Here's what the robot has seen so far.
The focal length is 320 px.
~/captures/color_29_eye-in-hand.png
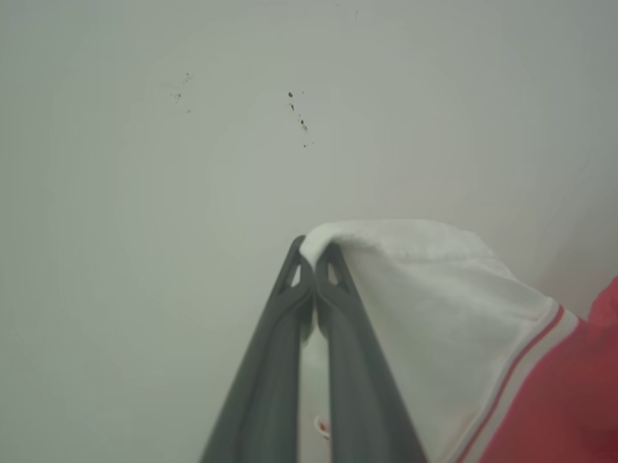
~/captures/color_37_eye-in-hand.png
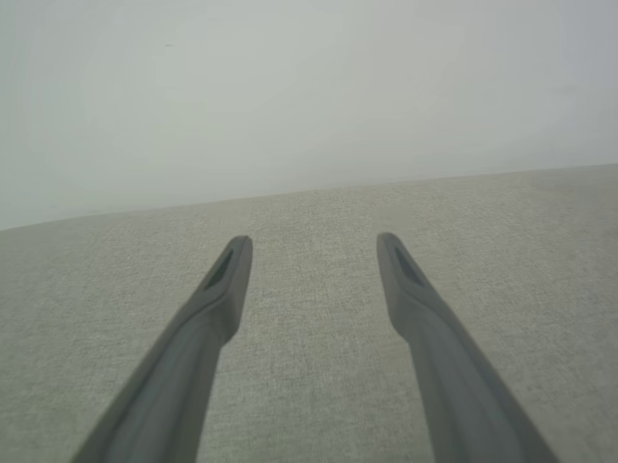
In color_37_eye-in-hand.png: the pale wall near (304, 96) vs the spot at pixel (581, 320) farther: the pale wall near (304, 96)
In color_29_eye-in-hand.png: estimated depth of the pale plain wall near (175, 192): 29.1 centimetres
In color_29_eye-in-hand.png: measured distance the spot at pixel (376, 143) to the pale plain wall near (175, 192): 19.2 centimetres
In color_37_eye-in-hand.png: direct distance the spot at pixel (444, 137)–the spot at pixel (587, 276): 37.3 centimetres
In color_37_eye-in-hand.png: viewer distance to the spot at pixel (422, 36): 44.3 centimetres
